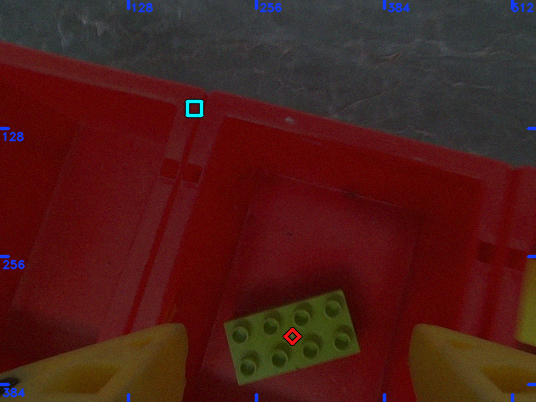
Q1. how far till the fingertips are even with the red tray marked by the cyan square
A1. 7.7 centimetres

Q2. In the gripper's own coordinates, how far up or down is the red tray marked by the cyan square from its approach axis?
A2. 4.5 centimetres up

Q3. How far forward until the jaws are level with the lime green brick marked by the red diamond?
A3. 6.5 centimetres

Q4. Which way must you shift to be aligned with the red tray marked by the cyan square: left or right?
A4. Left

